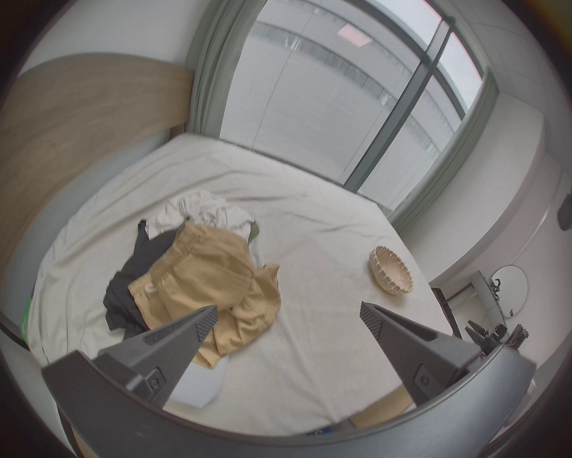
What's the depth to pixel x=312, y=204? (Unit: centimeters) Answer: Roughly 86.5 centimeters
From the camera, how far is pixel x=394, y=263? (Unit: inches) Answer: Roughly 28.5 inches
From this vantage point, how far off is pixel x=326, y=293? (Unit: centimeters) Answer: Roughly 48.1 centimeters
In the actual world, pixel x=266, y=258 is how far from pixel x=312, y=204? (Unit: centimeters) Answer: Roughly 49.4 centimeters
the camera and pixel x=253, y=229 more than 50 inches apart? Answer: No
